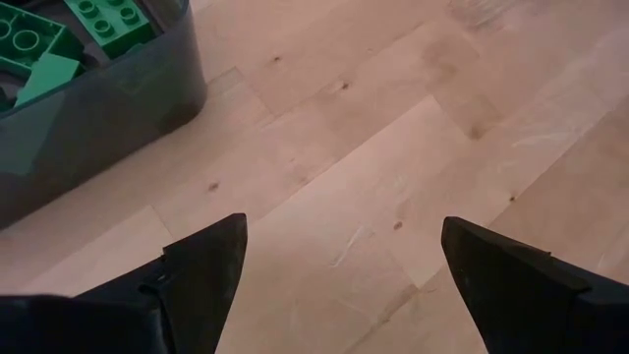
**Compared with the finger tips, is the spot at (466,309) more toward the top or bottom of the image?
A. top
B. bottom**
B

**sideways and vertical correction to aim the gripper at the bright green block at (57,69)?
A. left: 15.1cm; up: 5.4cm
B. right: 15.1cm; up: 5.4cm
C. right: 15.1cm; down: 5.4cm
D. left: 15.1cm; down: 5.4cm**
A

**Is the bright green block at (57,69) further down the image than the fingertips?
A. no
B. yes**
A

